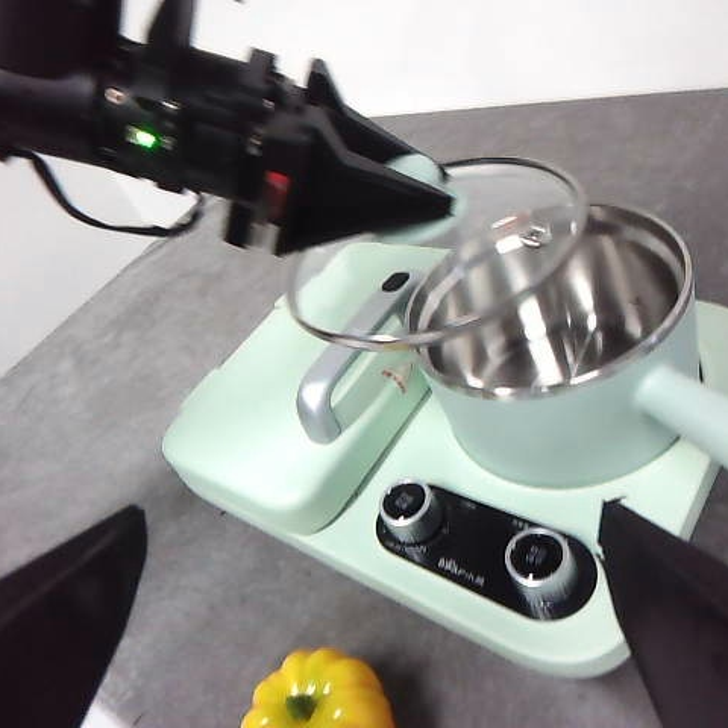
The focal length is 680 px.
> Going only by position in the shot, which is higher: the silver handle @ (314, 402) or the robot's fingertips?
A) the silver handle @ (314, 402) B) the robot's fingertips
A
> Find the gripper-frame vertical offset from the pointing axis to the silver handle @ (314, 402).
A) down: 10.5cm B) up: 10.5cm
A
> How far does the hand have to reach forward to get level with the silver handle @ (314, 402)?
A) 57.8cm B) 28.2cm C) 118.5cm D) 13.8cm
B
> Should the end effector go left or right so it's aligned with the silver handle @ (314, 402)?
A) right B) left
B
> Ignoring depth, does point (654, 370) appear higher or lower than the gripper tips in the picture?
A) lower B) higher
B
